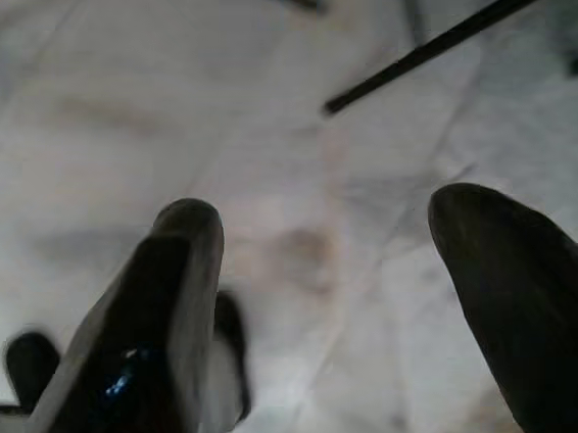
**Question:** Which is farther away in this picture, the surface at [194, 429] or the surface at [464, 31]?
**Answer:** the surface at [464, 31]

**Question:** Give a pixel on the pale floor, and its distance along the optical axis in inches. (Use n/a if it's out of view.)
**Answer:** [294, 149], 25.2 inches

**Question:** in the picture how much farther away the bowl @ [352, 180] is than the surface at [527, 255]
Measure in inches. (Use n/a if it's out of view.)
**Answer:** n/a

